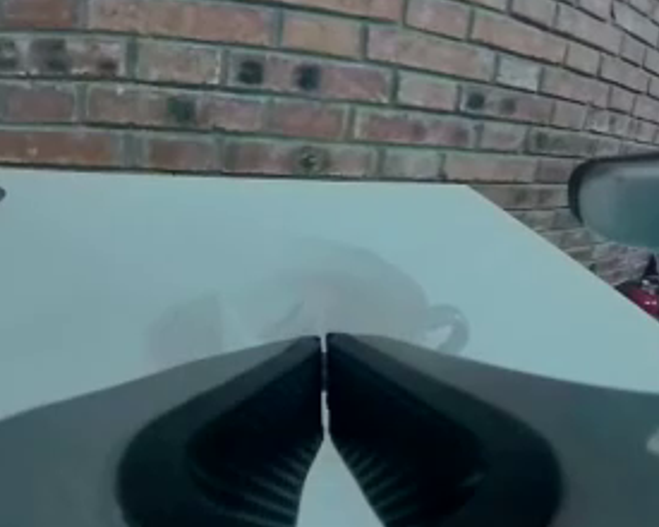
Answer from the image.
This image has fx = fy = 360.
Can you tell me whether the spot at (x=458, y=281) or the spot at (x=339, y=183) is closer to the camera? spot at (x=458, y=281)
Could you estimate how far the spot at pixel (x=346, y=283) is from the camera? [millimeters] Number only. 333
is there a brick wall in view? Yes, there's a brick wall behind the white surface.
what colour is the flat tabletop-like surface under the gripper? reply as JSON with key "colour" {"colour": "white"}
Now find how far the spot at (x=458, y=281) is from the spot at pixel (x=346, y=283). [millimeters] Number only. 115
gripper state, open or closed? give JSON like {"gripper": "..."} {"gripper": "closed"}
